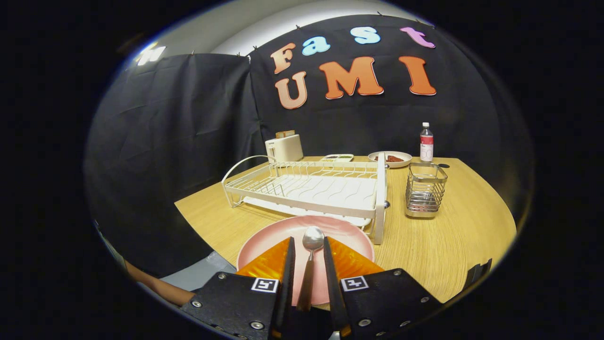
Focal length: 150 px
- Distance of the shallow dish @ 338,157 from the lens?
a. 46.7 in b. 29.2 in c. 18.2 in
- b.
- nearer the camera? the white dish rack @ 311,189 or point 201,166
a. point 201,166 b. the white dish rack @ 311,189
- b.
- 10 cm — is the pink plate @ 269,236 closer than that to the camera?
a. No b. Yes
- a.
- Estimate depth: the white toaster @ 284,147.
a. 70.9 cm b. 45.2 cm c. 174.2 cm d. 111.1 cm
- a.
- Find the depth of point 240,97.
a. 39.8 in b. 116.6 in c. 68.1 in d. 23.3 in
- a.
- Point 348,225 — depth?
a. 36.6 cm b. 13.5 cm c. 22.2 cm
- c.
